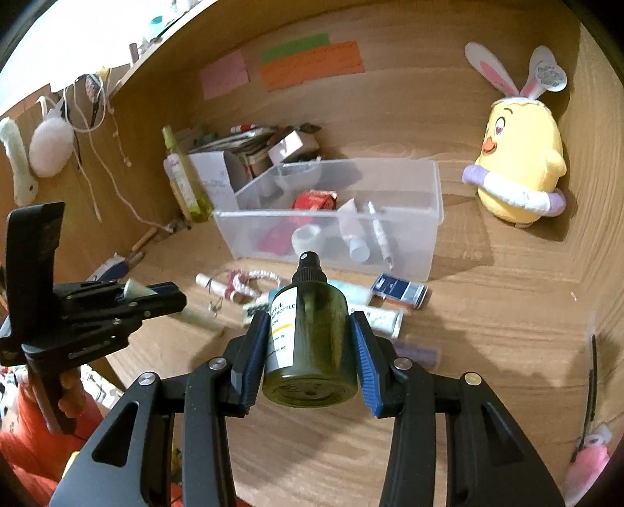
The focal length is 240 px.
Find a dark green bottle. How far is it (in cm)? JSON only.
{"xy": [311, 356], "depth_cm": 8.6}
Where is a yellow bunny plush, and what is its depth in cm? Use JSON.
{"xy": [503, 182], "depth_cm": 19.4}
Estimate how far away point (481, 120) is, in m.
0.271
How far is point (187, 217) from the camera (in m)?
0.483
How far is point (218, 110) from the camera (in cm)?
47.4
